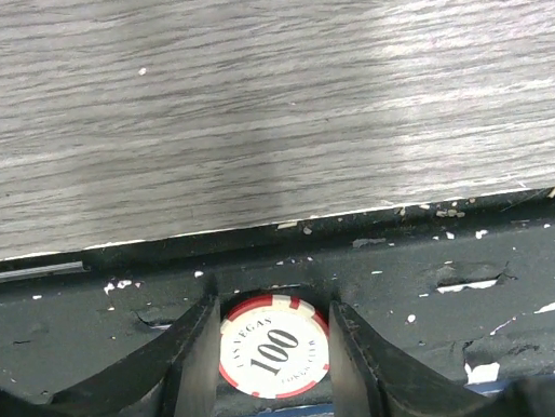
Operator: Check the distance from my fingertips to the white chip near (x=274, y=358).
a: 1.4 cm
b: 2.8 cm
Robot: a
